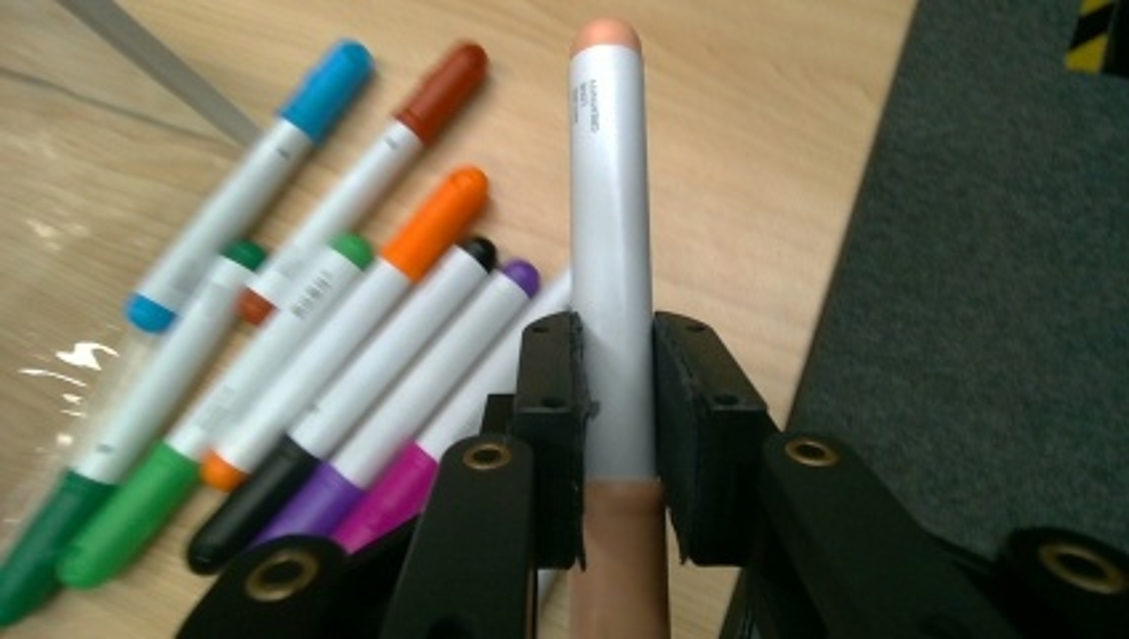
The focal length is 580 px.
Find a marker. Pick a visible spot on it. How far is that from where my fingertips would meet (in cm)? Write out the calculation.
Where the fingertips would meet: pixel (609, 353), depth ~ 11.2 cm
Marker: pixel (446, 89), depth ~ 22.1 cm
Ahead = object depth - fingertip depth = 22.1 - 11.2 = 10.9 cm
Right of the fingertips ~ -5.4 cm
Down from the fingertips ~ -9.5 cm
Distance = sqrt(ahead**2 + right**2 + down**2) = sqrt(10.9**2 + (-5.4)**2 + (-9.5)**2) = 15.4 cm
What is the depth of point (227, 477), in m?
0.179
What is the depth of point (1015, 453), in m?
0.770
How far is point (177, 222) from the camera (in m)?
0.224
